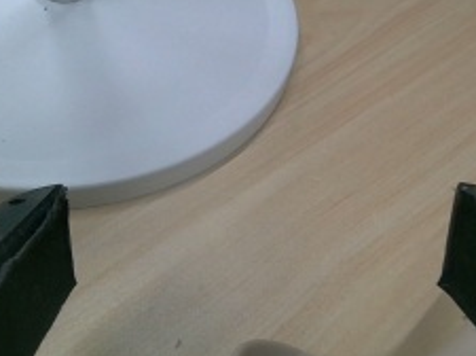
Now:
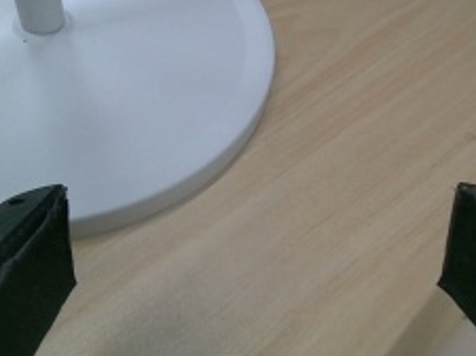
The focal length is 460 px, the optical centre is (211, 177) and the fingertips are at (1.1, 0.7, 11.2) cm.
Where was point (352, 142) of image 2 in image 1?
[374, 122]
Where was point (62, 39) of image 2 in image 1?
[83, 8]
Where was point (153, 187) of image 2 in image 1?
[172, 159]
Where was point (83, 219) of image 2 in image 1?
[103, 185]
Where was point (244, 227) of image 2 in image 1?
[266, 201]
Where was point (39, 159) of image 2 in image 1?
[58, 127]
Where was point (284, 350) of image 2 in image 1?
[308, 323]
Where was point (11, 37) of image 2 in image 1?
[32, 4]
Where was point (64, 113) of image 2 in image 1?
[84, 81]
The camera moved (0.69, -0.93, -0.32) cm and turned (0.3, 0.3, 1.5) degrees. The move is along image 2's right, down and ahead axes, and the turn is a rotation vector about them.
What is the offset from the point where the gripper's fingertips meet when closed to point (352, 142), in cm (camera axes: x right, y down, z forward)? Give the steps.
Match in image 1: (374, 122)
Lens distortion: small
Corrected for the turn = (374, 122) rotated by (-0.3, -0.3, -1.5) degrees = (370, 120)
Parallax in y = 120 − 142 = -22 px
Pixels from centre = 120 − 177 = -57 px
Depth = (focal length × move down − pixels from centre × move ahead) ÷ parallax = (460 × (-0.93) − (-57) × (-0.32)) ÷ (-22) = (-427.8 − 18.24) ÷ (-22) = -446.04 ÷ (-22) = 20.3 cm
Right of the camera = (x − centre x) × depth ÷ focal length = (352 − 211) × 20.3 ÷ 460 = 6.2 cm
Down from the camera = (y − centre y) × depth ÷ focal length = (142 − 177) × 20.3 ÷ 460 = -1.5 cm
From the fingertips = (right, down, depth) − fingertips = (6.2, -1.5, 20.3) − (1.1, 0.7, 11.2) = (5.1, -2.2, 9.1) cm
Between the fingers? no
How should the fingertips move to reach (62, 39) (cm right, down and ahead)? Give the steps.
Match in image 1: (83, 8)
Lens distortion: small
Corrected for the turn = (83, 8) rotated by (-0.3, -0.3, -1.5) degrees = (76, 14)
Parallax in y = 14 − 39 = -25 px
Pixels from centre = 14 − 177 = -163 px
Depth = (focal length × move down − pixels from centre × move ahead) ÷ parallax = (460 × (-0.93) − (-163) × (-0.32)) ÷ (-25) = (-427.8 − 52.16) ÷ (-25) = -479.96 ÷ (-25) = 19.2 cm
Right of the camera = (x − centre x) × depth ÷ focal length = (62 − 211) × 19.2 ÷ 460 = -6.2 cm
Down from the camera = (y − centre y) × depth ÷ focal length = (39 − 177) × 19.2 ÷ 460 = -5.8 cm
From the fingertips = (right, down, depth) − fingertips = (-6.2, -5.8, 19.2) − (1.1, 0.7, 11.2) = (-7.3, -6.5, 8.0) cm
Between the fingers? no
